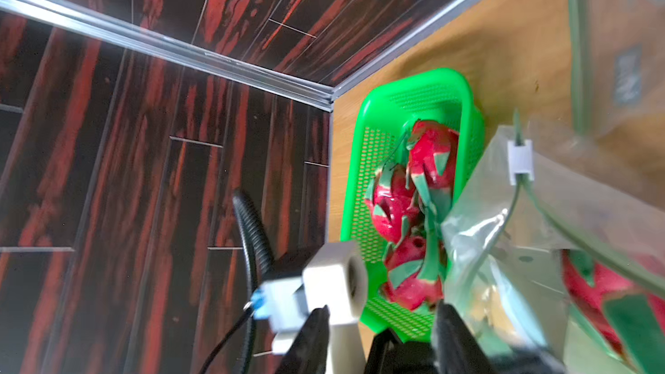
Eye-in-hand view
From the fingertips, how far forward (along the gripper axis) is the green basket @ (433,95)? 418 millimetres
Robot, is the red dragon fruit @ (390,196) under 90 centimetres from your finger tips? yes
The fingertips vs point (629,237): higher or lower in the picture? lower
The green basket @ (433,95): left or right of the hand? right
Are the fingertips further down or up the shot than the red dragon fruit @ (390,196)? down
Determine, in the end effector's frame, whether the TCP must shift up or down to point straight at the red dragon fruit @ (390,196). down
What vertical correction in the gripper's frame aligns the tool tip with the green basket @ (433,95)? 58 millimetres down
